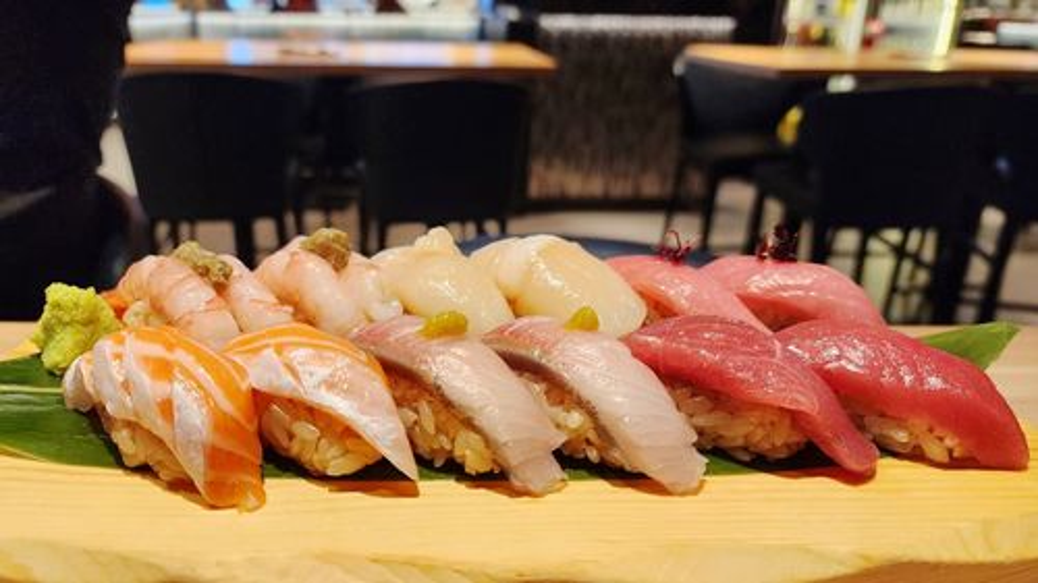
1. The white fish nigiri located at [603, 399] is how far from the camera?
~33.9 centimetres
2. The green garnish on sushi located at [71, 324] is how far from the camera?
~36.5 centimetres
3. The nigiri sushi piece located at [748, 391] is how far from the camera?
~34.1 centimetres
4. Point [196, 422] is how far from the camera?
~32.0 centimetres
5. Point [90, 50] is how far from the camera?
~46.1 centimetres
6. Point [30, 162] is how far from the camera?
~46.4 centimetres
